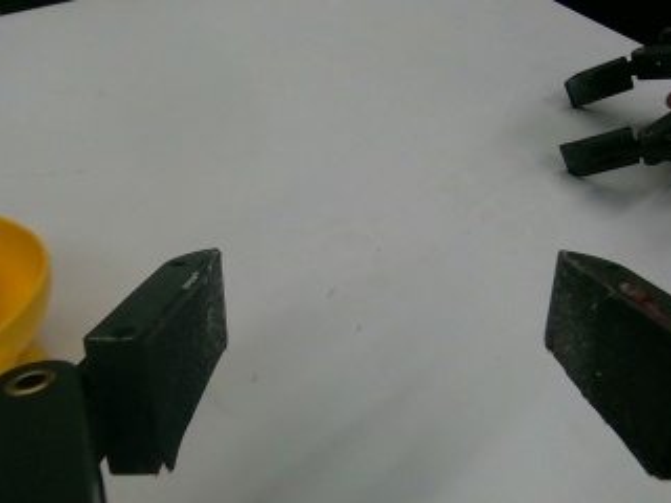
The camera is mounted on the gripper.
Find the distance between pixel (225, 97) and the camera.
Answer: 30.0 centimeters
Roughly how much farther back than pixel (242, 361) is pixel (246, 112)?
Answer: 9.8 centimeters
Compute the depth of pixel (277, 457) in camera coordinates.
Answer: 17.3 centimeters
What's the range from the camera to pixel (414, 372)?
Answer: 19.9 centimeters
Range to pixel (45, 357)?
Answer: 18.4 centimeters
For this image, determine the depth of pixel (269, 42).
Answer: 34.4 centimeters
